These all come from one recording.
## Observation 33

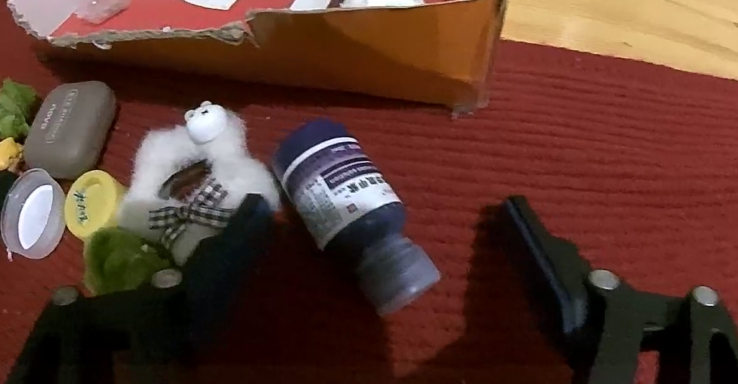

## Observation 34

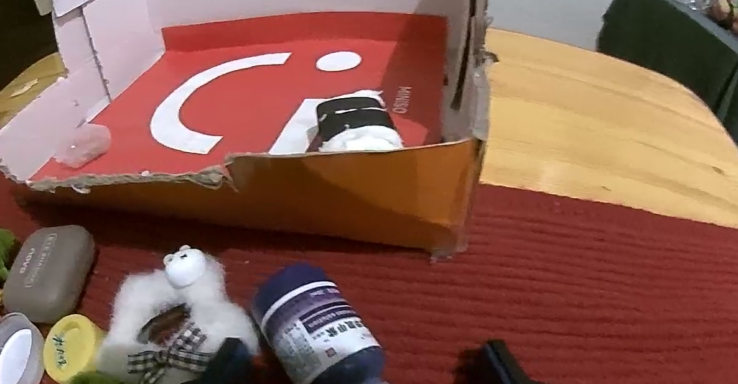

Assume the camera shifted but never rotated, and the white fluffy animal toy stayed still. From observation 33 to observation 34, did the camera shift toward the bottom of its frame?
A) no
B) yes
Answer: A
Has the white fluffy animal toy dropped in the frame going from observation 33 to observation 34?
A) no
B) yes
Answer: B
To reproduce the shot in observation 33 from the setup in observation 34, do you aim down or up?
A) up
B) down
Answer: B
